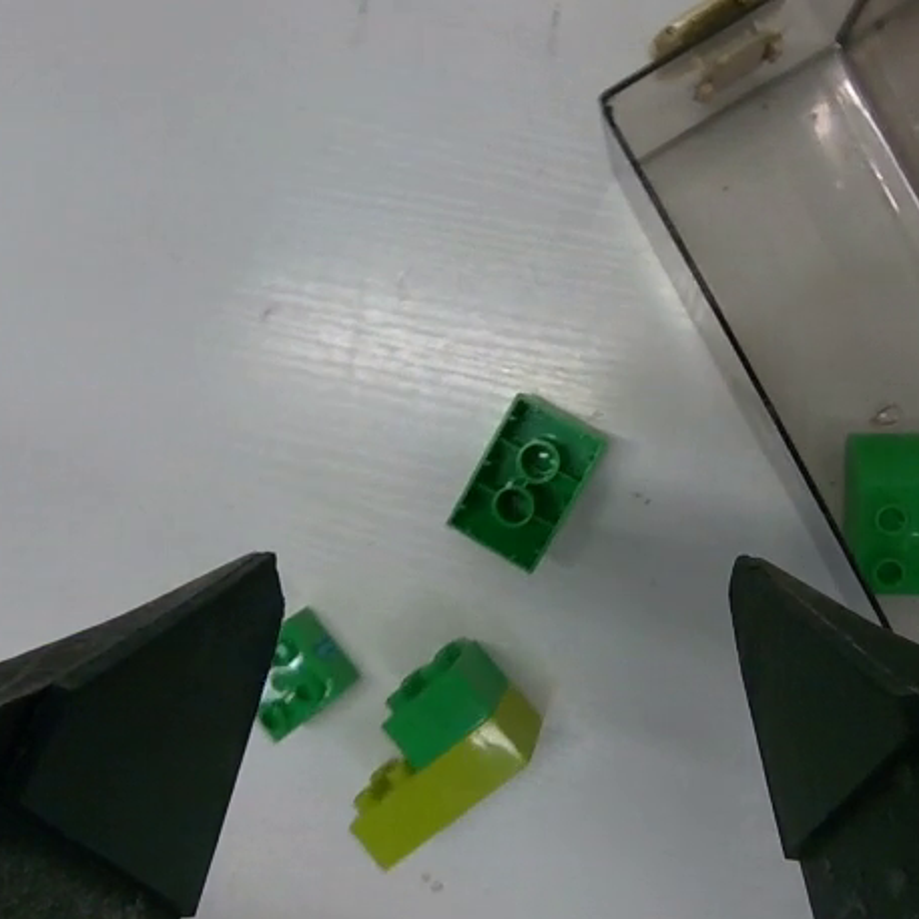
width of the short green brick near 446,697: 1.1 inches.
the short green brick near 446,697 span: 1.6 inches.
the short green brick near 446,697 range from camera: 9.6 inches.
line length the short green brick near 446,697 to the yellow-green brick near 406,807: 1.5 inches.
